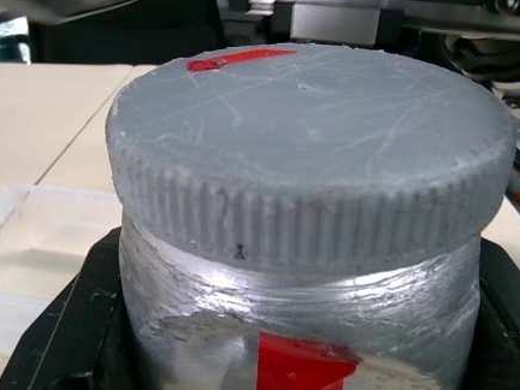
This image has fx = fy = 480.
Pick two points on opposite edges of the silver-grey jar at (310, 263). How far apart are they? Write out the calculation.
True span: about 4.8 cm
Endpoints: (120, 263), (477, 263)
Apparent span = 477 - 120 = 357 px
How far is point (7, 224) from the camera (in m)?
0.331
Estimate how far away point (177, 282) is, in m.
0.058
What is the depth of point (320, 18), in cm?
10.1
